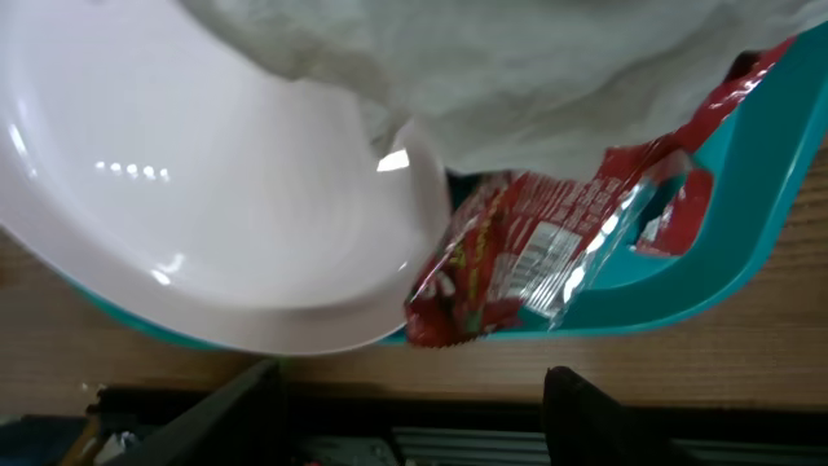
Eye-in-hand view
**Question:** how much further does the gripper need to advance to be level with the white napkin at (536,82)
(in centimetres) Round it.
**Answer:** 2 centimetres

**Question:** Relative to where the hand is now, is the white napkin at (536,82) left or right?
**Answer:** right

